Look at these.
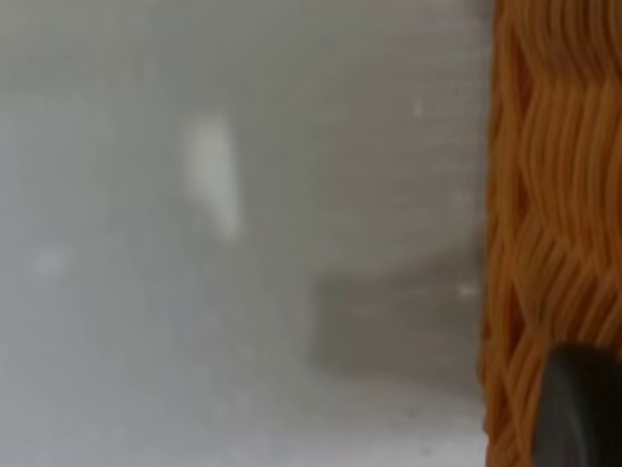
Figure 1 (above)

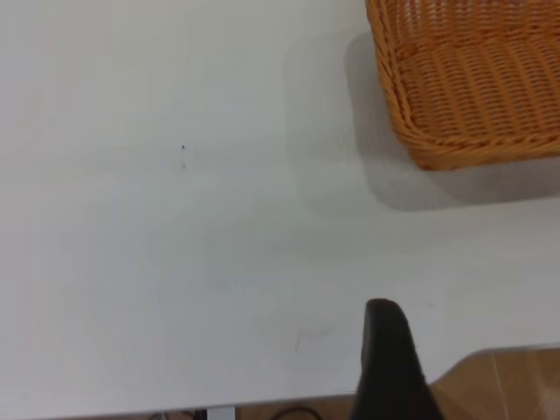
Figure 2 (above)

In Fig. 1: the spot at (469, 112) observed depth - 210 mm
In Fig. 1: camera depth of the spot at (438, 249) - 212 mm
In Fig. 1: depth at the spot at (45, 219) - 187 mm
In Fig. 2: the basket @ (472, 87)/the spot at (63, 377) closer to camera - The spot at (63, 377)
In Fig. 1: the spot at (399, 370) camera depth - 213 mm
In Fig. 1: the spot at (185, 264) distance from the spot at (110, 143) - 29 mm
